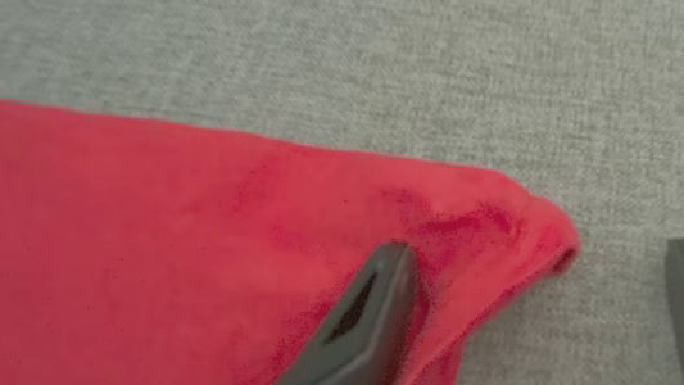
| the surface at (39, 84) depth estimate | 0.140 metres |
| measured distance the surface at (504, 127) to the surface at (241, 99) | 0.050 metres |
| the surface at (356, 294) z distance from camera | 0.094 metres |
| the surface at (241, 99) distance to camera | 0.129 metres |
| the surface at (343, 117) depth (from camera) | 0.123 metres |
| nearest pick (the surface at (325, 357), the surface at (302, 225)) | The surface at (325, 357) |
